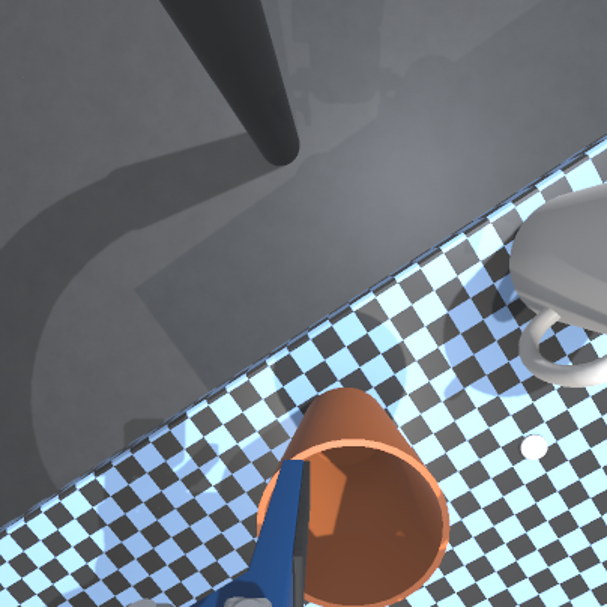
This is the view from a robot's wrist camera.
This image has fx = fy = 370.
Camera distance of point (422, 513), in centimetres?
17 centimetres.

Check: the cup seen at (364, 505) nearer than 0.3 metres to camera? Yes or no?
Yes.

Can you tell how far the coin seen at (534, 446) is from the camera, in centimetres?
24 centimetres.

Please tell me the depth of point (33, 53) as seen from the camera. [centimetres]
88 centimetres.

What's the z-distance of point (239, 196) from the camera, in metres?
0.88 metres.

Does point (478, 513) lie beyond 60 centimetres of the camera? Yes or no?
No.

